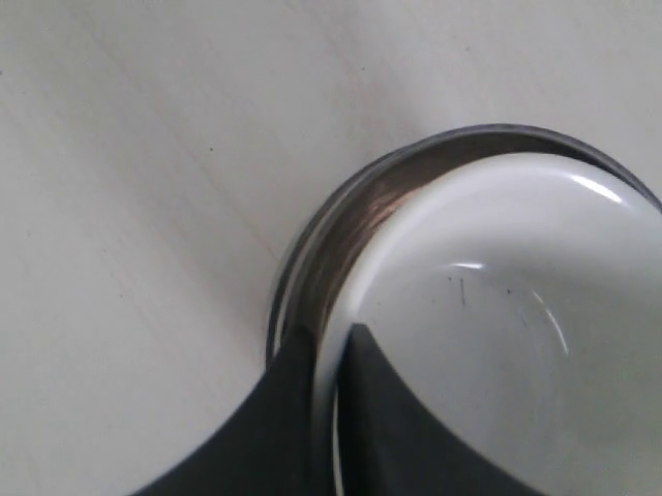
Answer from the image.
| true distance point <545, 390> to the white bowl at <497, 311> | 2.9 cm. |
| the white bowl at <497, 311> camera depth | 16.4 cm. |
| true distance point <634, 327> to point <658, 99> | 18.2 cm. |
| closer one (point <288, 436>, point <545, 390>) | Point <288, 436>. |
